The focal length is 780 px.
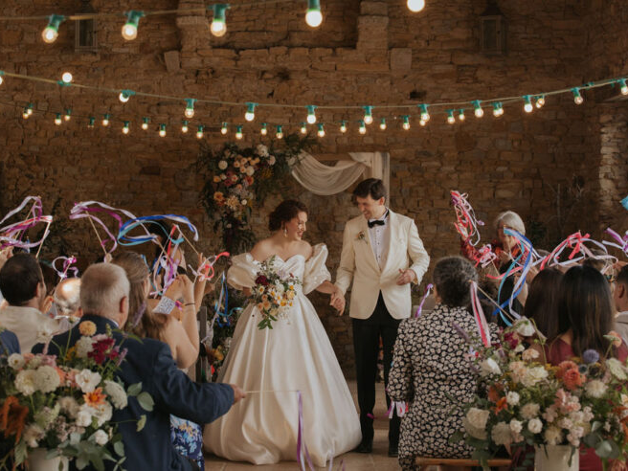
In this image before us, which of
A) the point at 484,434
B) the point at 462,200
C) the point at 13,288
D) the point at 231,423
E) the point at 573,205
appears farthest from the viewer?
the point at 573,205

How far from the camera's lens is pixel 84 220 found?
940 cm

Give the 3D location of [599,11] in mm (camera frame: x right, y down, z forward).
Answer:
(3194, -2499, 8749)

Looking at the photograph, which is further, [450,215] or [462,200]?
[450,215]

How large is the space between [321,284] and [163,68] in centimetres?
492

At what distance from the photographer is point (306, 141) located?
29.5 feet

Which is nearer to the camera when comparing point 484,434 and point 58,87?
point 484,434

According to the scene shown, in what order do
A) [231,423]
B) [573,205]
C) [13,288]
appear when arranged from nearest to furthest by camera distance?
[13,288] < [231,423] < [573,205]

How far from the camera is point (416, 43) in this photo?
9.44 meters

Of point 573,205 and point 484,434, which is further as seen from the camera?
point 573,205

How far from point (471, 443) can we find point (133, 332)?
4.44ft

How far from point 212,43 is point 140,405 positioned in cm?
737

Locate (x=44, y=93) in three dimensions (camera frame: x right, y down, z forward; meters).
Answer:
(-3.30, -1.74, 9.50)

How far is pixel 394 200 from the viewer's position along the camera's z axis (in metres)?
9.41

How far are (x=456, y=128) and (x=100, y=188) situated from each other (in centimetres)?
437

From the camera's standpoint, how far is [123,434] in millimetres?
2760

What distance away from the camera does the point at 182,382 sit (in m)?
2.76

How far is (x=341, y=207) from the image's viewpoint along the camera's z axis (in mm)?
9481

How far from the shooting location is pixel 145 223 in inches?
334

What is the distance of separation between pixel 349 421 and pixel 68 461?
2873mm

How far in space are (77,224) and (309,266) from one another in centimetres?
480

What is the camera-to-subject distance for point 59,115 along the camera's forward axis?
8.80m

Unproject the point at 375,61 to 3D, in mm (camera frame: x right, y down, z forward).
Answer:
(743, -2092, 9392)
